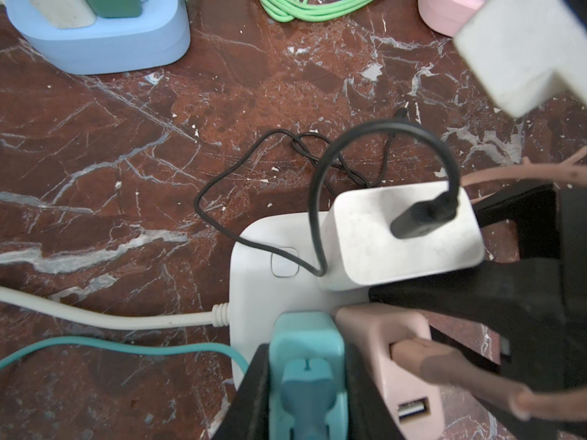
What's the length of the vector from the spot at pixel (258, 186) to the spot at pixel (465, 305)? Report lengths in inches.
About 5in.
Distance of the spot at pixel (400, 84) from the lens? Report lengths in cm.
About 21cm.
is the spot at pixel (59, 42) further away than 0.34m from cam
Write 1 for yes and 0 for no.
0
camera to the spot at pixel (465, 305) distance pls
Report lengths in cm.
About 8cm.
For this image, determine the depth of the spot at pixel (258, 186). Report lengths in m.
About 0.18m.
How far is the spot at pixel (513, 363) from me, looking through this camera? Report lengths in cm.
About 7cm.
